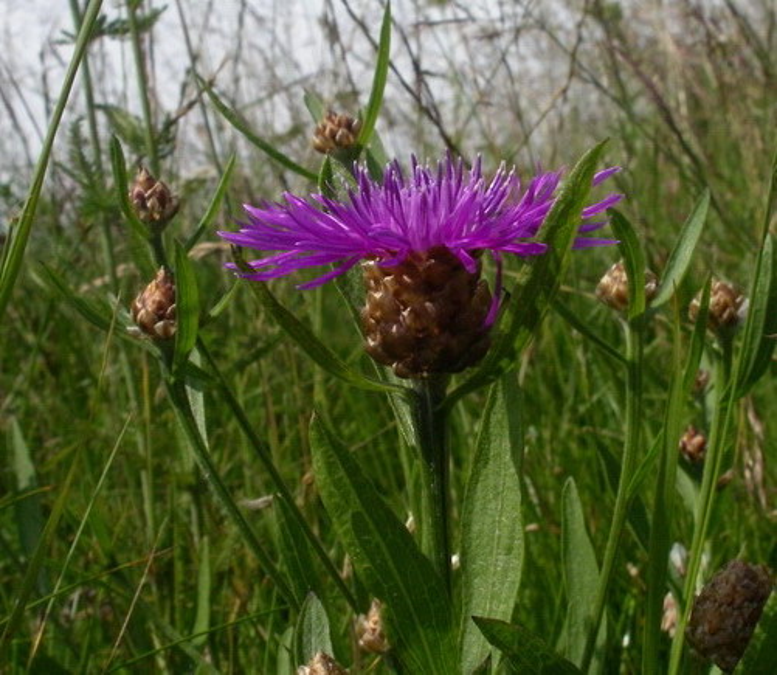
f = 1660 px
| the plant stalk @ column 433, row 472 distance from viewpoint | 18.9 centimeters |
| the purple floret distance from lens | 18.4 centimeters |
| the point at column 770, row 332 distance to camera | 21.3 centimeters |
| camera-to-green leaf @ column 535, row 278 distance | 18.4 centimeters |
